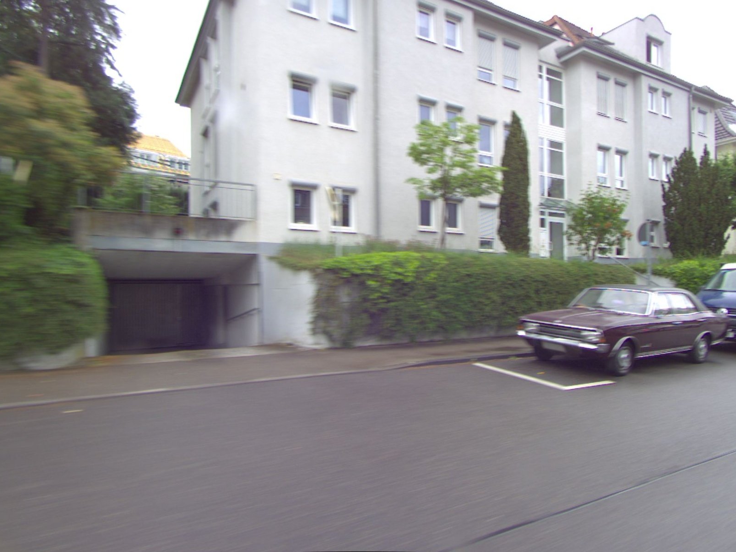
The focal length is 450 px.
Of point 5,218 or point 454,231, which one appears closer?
point 5,218

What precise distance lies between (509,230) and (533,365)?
6.16 metres

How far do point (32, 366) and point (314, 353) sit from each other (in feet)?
14.6

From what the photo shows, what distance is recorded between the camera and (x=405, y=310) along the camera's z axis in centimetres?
947

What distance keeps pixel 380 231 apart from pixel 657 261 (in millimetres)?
10836

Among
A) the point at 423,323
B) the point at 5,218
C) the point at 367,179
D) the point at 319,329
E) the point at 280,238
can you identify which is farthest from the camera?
the point at 367,179

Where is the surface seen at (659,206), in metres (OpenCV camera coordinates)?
(11.75, -2.68, 18.43)

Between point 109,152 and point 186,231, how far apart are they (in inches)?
107

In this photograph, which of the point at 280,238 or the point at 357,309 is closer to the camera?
the point at 357,309

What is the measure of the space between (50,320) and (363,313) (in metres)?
5.21

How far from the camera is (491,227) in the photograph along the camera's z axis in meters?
15.8

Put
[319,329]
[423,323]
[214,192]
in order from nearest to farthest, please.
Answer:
[319,329]
[423,323]
[214,192]

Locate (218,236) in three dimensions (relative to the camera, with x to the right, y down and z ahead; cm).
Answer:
(-369, -94, 1115)

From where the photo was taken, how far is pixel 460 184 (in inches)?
465

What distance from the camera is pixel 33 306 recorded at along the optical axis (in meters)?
6.43

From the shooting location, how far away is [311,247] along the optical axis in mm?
10186

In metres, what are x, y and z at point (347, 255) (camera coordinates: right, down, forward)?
(-0.42, -0.39, 9.22)

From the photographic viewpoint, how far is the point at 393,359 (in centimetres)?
759

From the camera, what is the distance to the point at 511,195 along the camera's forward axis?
13047 mm

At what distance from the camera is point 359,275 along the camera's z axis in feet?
29.8

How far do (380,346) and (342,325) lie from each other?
86 cm

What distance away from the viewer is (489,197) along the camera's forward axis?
15672 millimetres
